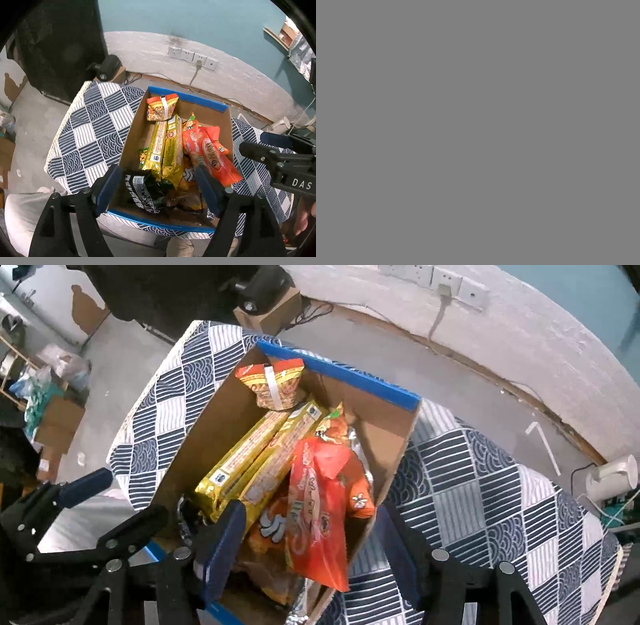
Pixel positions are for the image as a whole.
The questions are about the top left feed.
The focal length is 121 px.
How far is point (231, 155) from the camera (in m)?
0.23
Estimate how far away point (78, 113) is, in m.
0.37
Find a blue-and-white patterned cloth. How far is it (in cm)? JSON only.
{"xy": [89, 134], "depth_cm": 35.6}
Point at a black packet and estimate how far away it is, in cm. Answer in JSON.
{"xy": [142, 189], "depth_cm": 19.5}
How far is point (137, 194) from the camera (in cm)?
21.0
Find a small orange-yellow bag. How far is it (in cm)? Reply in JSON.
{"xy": [161, 108], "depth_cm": 28.4}
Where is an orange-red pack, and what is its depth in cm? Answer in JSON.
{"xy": [209, 156], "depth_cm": 23.0}
